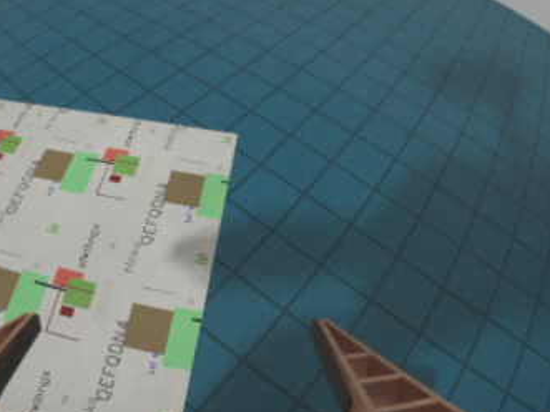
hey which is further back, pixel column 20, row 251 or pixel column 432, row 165 Pixel column 432, row 165.
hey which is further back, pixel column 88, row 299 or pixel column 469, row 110 Pixel column 469, row 110.
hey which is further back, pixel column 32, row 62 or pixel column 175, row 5 Pixel column 175, row 5.
